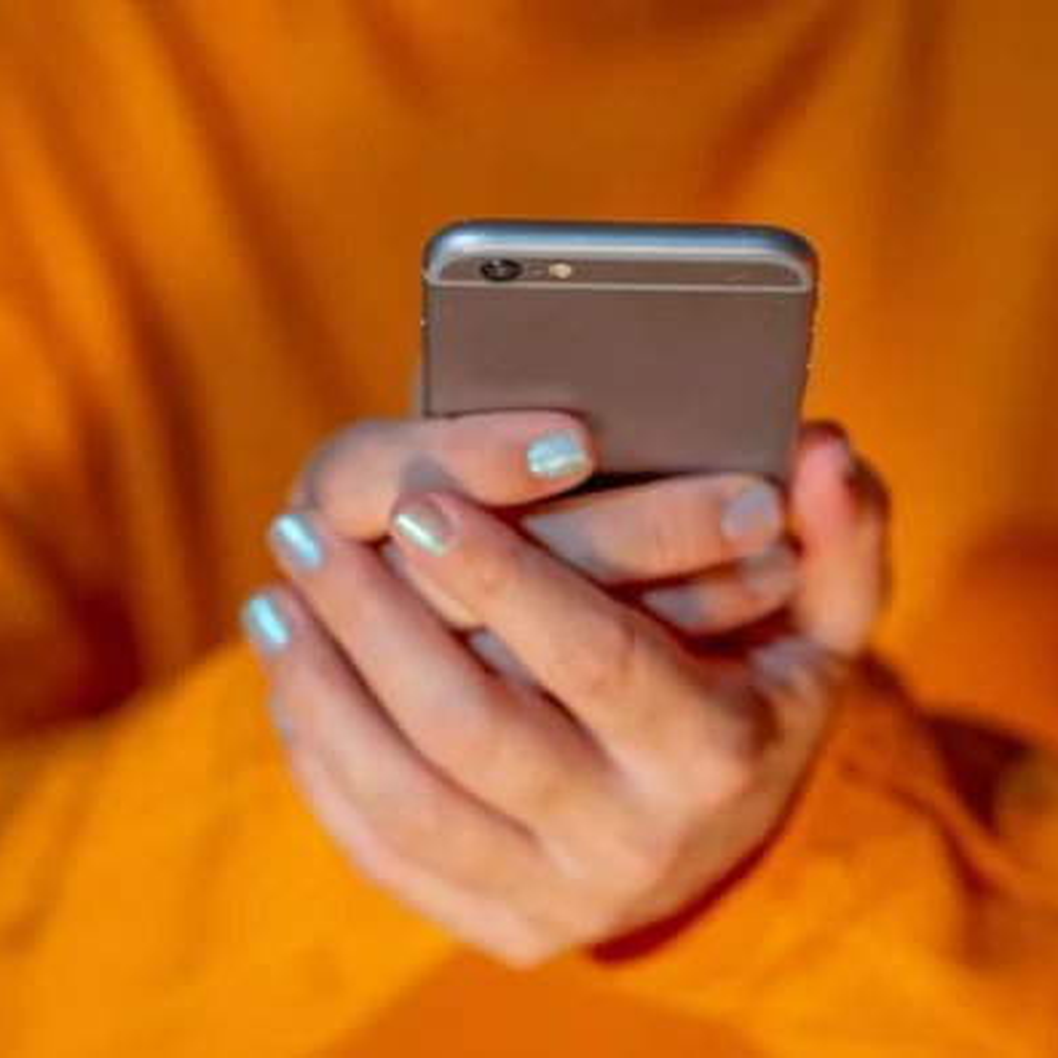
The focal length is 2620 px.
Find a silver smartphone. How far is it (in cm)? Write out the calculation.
Pixel: (628, 338)
Endpoints: (424, 306), (807, 365)
Span in pixels = √((807 - 424)² + (365 - 306)²) = 388 px
Physical span ≈ 6.8 cm
Distance = focal length × physical span / span in pixels = 2620 × 6.8 / 388 = 45.9 cm
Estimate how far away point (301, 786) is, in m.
0.491
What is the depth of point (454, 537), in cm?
44.5
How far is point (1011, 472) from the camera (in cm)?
59.9
